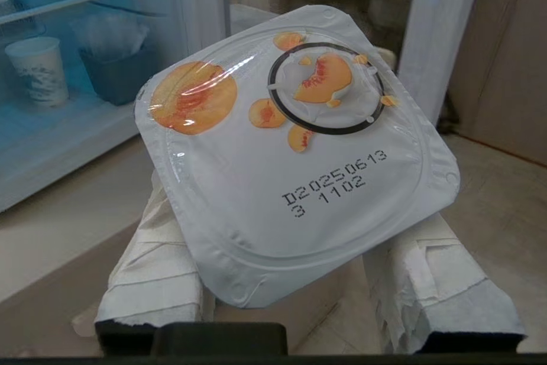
the paper cup measured length: 10.0 cm
the paper cup distance from lens: 56.1 cm
